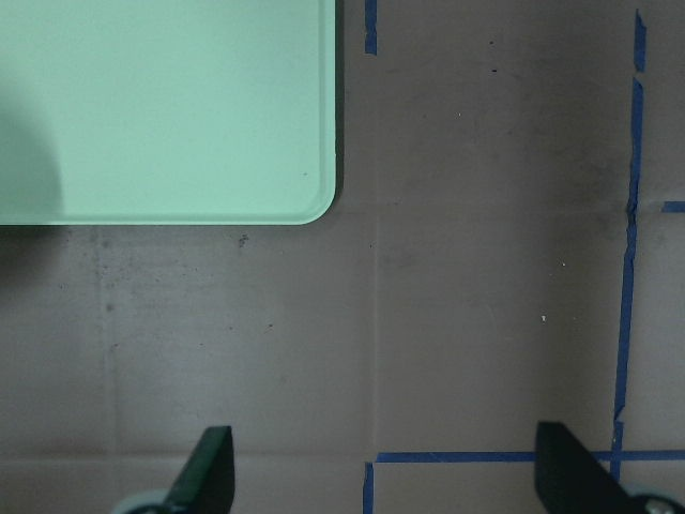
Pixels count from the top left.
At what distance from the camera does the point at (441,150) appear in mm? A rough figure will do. around 436 mm
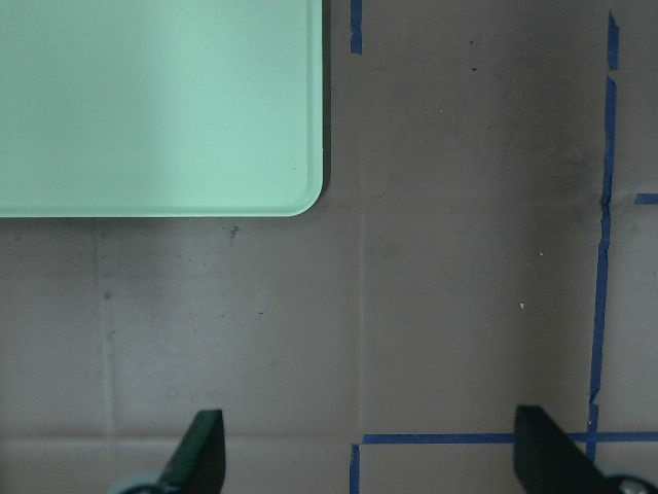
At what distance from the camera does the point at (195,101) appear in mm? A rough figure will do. around 433 mm
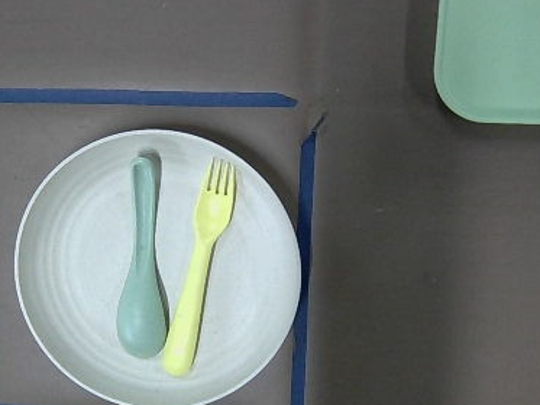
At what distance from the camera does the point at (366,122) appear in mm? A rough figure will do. around 465 mm
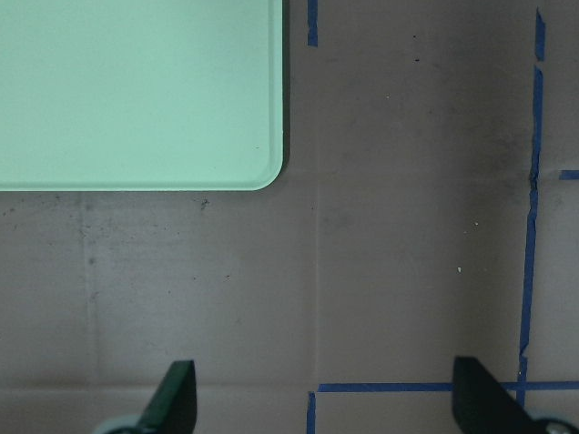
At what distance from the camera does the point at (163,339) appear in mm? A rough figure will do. around 462 mm
